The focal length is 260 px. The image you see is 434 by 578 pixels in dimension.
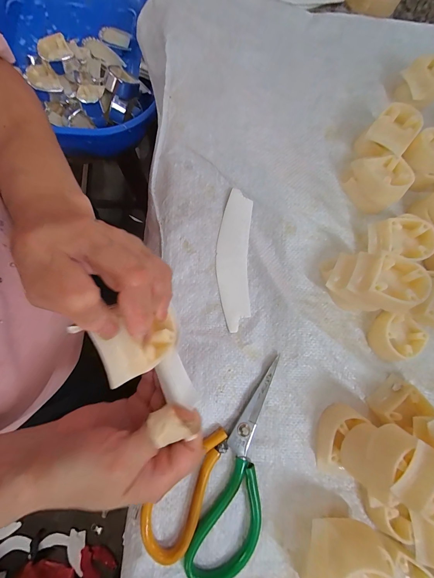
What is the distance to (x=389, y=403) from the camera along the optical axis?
259mm

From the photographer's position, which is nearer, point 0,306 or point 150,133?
point 0,306

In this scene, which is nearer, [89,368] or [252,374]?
[252,374]

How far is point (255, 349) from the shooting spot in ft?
0.86

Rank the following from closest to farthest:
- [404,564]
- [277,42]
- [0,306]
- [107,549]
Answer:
1. [0,306]
2. [404,564]
3. [277,42]
4. [107,549]

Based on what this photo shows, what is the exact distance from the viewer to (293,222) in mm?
288

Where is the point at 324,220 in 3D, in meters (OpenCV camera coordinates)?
(0.123, -0.078, 0.294)

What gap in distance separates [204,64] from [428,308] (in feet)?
1.23

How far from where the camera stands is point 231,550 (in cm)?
22.7

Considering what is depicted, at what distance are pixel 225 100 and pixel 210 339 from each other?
0.913 ft

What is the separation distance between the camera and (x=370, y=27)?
1.217ft

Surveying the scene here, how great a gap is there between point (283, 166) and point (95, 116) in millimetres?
365

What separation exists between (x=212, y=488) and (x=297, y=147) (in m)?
0.38

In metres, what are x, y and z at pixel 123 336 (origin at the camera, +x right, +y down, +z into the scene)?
(-0.056, 0.029, 0.155)

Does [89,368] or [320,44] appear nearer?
[89,368]

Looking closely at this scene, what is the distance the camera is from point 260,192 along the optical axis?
0.955 ft

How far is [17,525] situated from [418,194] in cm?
130.7

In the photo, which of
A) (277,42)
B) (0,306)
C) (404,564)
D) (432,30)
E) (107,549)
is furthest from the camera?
(107,549)

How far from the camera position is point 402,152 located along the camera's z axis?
28.9 centimetres

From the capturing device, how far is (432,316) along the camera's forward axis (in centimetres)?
25.8

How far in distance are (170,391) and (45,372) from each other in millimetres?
149

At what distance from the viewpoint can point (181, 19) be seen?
30.7cm

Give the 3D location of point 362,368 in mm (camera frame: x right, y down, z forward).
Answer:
(153, 83, 270)
